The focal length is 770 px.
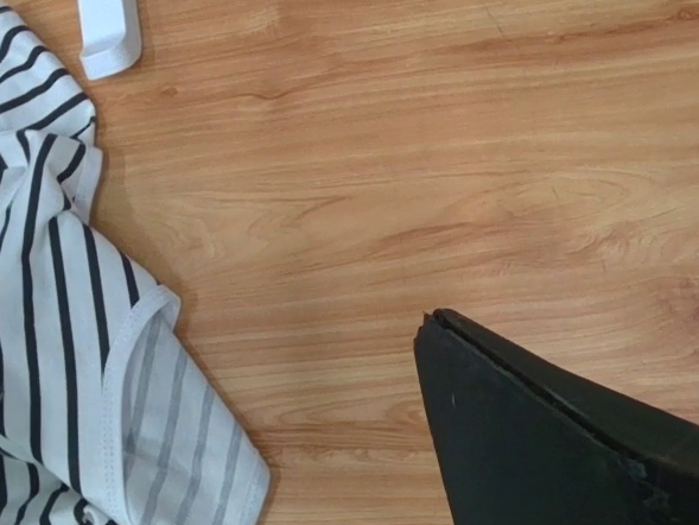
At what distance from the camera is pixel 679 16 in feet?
1.308

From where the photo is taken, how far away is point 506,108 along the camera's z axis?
0.404 meters

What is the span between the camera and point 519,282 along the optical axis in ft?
1.297

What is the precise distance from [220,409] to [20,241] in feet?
0.451

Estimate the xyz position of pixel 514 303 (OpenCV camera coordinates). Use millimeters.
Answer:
(77, 19, 395)

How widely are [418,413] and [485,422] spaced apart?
0.279 metres

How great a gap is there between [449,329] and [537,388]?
0.103 feet

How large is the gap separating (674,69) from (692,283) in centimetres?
10.1

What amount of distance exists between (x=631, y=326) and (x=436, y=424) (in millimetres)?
267

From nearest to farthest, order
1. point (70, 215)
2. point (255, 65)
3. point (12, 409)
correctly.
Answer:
point (12, 409) < point (70, 215) < point (255, 65)

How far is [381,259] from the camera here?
1.327 ft

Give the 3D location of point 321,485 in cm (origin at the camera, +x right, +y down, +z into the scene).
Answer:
(-1.6, 11.3, 39.7)

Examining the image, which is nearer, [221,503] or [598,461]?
[598,461]

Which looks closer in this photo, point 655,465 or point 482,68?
point 655,465

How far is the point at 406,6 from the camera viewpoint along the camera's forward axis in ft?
1.365

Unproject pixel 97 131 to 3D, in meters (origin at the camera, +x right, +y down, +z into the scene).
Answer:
(-0.148, -0.078, 0.432)

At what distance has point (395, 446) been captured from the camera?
395mm

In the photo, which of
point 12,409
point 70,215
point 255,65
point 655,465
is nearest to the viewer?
point 655,465

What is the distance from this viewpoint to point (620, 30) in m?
0.401

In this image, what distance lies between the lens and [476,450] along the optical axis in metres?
0.124

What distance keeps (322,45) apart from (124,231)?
15.1 centimetres

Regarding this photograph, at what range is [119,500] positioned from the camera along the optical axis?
0.360 m

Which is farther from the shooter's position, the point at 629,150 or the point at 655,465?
the point at 629,150
